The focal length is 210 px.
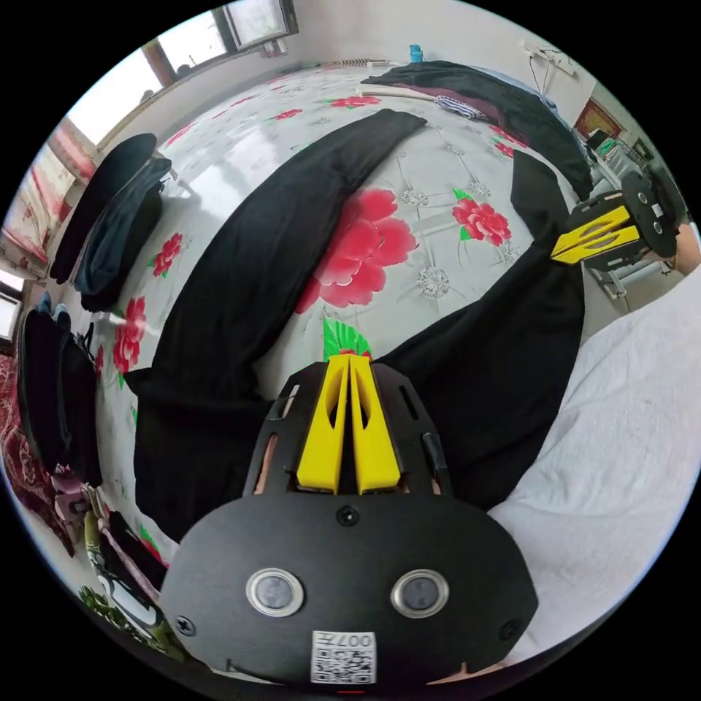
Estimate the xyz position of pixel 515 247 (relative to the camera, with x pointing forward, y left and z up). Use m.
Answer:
(0.169, -0.184, 0.122)

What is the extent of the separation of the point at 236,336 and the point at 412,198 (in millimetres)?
238

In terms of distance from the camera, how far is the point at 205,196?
22.8 cm

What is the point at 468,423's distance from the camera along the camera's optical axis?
0.158 meters

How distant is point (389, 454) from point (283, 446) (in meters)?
0.038

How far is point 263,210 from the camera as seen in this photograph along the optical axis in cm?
19.4

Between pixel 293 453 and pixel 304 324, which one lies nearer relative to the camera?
pixel 293 453

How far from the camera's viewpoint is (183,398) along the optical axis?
0.167m

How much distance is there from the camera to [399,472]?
6.2 cm

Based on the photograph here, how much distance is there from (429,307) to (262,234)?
18.9cm

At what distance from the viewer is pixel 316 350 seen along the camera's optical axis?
0.174m

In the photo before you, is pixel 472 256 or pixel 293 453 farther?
pixel 472 256

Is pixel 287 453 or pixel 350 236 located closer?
pixel 287 453

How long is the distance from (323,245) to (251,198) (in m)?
0.147

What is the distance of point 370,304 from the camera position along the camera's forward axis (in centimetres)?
17.5

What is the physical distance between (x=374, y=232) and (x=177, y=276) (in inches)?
10.32

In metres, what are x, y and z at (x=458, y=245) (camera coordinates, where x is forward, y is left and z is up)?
(0.175, -0.108, 0.112)

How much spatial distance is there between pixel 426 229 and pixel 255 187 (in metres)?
0.245

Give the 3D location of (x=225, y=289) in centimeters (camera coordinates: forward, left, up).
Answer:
(18.5, 13.2, 7.0)

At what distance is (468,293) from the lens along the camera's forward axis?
168 mm

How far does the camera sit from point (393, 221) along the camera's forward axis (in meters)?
0.183
